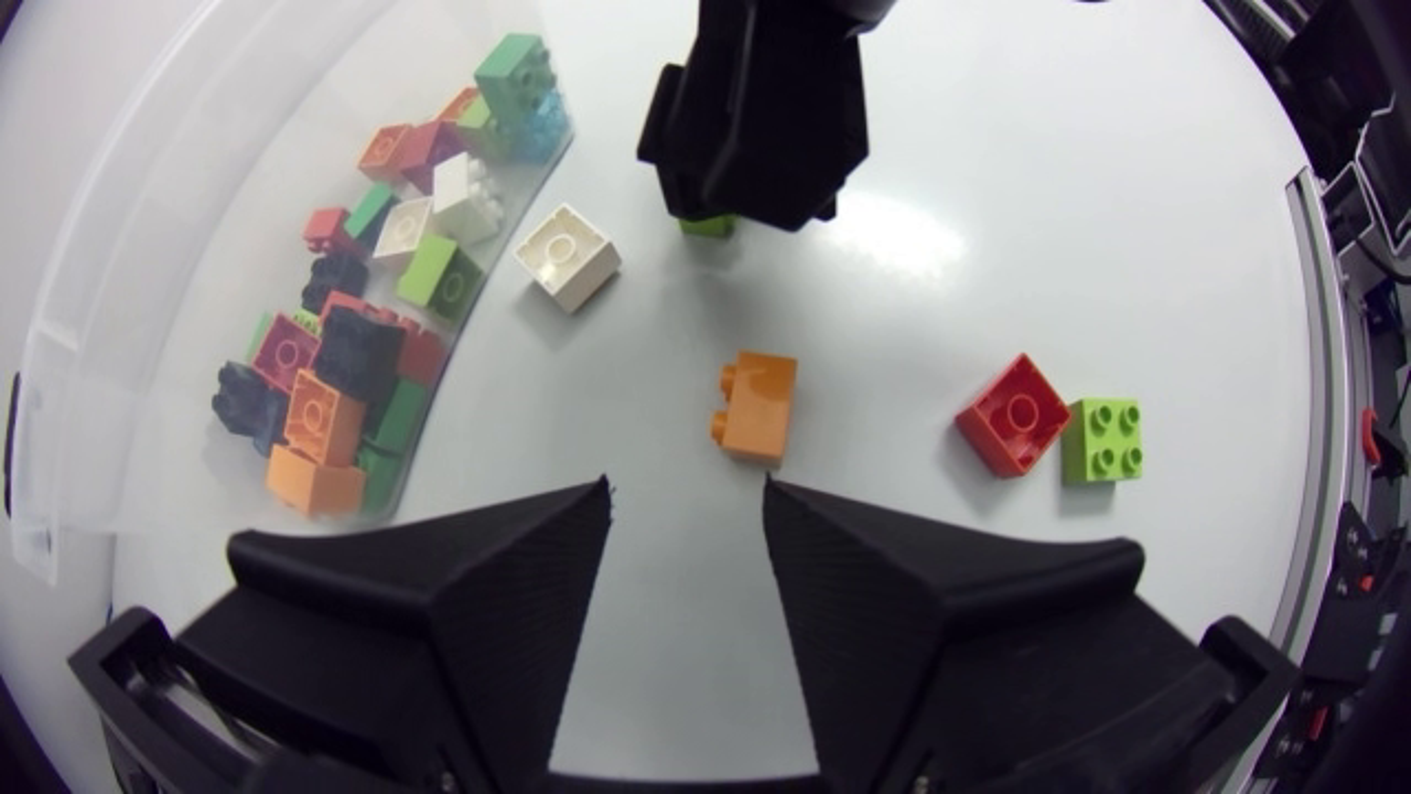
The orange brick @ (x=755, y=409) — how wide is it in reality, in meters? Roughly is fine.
0.02 m
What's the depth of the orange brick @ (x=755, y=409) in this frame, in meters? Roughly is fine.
0.16 m
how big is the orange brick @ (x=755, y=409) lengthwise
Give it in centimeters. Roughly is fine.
4 cm
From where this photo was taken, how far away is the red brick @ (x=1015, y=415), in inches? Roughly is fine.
6 in
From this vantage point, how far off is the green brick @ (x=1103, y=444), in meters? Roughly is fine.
0.14 m
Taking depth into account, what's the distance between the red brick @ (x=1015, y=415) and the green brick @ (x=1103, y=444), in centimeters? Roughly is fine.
4 cm
